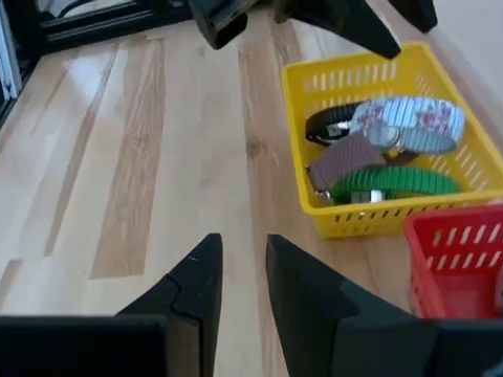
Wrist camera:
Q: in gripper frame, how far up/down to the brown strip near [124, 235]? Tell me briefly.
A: Move 83 mm down.
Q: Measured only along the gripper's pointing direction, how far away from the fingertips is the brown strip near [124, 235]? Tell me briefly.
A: Estimated 164 mm.
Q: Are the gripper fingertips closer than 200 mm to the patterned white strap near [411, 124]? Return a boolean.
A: True
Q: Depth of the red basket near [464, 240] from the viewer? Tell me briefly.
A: The depth is 190 mm.
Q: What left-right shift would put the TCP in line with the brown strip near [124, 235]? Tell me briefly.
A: Best guess: 87 mm left.
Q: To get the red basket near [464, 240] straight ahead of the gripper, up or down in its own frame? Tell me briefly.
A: It's down.
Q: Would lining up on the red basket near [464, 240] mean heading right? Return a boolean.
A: True
